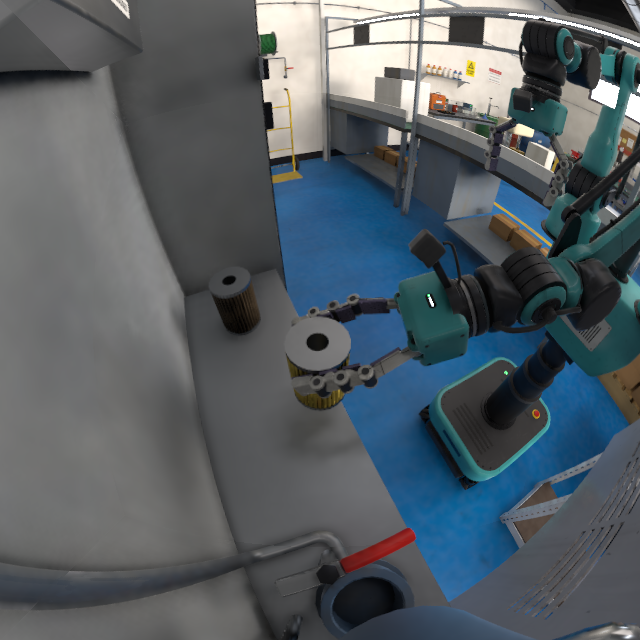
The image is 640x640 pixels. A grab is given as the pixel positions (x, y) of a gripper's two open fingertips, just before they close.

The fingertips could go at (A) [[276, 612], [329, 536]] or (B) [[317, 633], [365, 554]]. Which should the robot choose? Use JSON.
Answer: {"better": "A", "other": "slips"}

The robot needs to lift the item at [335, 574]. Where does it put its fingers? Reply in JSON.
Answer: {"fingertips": [[300, 556], [317, 595]]}

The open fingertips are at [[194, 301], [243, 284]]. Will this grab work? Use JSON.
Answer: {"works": false, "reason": "finger_hits_object"}

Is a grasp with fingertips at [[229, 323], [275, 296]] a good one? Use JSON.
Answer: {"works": false, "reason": "misses"}

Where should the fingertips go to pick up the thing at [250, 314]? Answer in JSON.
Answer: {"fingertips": [[208, 302], [258, 285]]}

